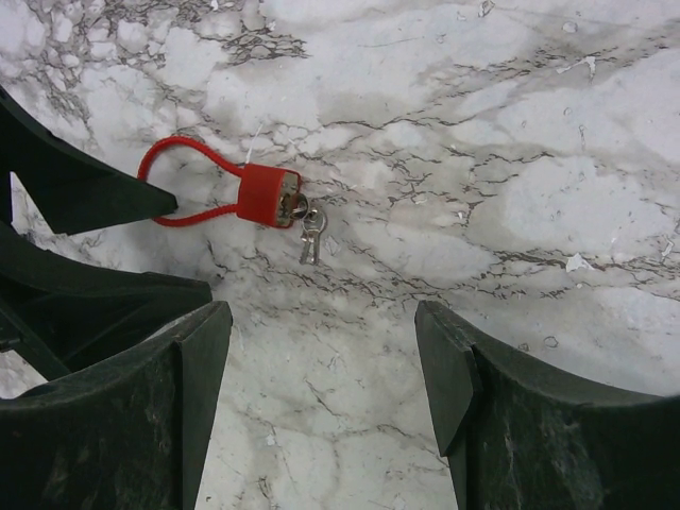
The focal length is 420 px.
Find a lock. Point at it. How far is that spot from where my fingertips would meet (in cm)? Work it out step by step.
Where the fingertips would meet: pixel (322, 308), depth ≈ 14.9 cm
Lock: pixel (270, 188), depth ≈ 23.4 cm
Ahead = object depth - fingertip depth = 23.4 - 14.9 = 8.5 cm
Right of the fingertips ≈ -3.3 cm
Down from the fingertips ≈ -5.6 cm
Total distance = √(ahead² + right² + down²) = √(8.5² + (-3.3)² + (-5.6)²) = 10.7 cm
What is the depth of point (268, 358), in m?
0.25
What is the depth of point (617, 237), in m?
0.18
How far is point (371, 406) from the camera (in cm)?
22.4
